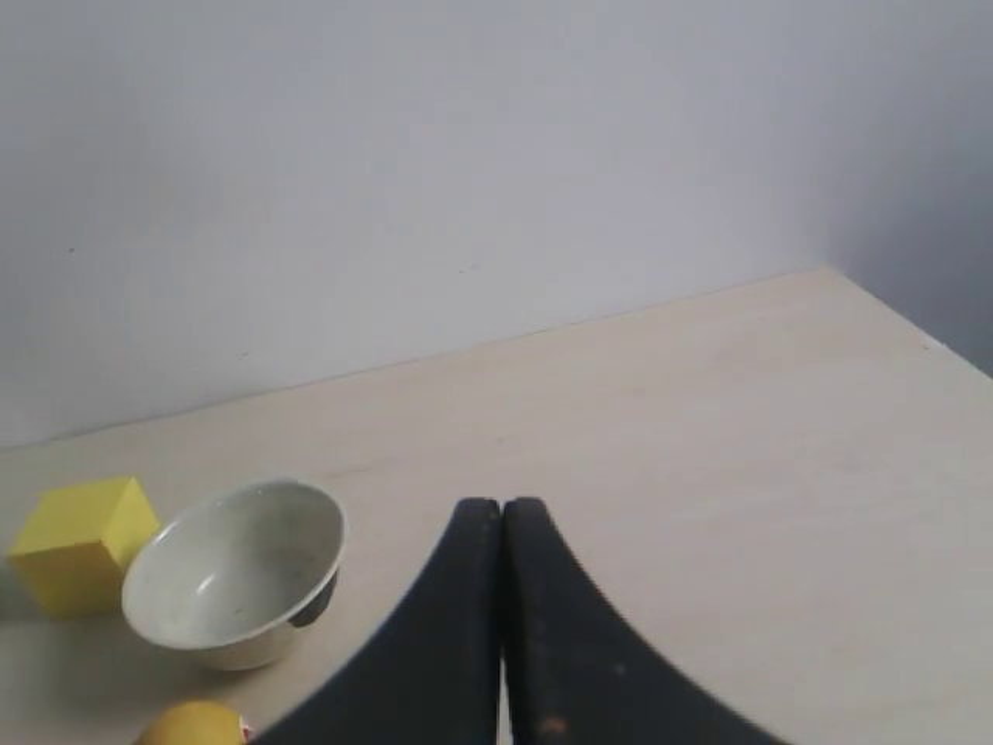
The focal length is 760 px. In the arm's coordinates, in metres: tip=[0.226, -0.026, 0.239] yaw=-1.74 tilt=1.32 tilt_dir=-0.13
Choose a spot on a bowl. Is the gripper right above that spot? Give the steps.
Bowl: at (235, 573)
Spot straight below the gripper: below the picture
Error right in the picture ≈ -0.200 m
Error up in the picture ≈ 0.233 m
Picture right, in the arm's axes = (cos(yaw), sin(yaw)) = (cos(-1.74), sin(-1.74)) = (-0.168, -0.986)
Picture up, in the arm's axes = (-sin(yaw), cos(yaw)) = (0.986, -0.168)
Move = error right × picture right + error up × picture up = -0.200 × (-0.168, -0.986) + 0.233 × (0.986, -0.168) = (0.263, 0.158) m
Goal = tip + move = (0.226, -0.026) + (0.263, 0.158) = (0.489, 0.132) m
Distance to move = √(0.263² + 0.158²) = 0.307 m
Lined up (within 0.02 m)? 0.307 ≥ 0.02, so no
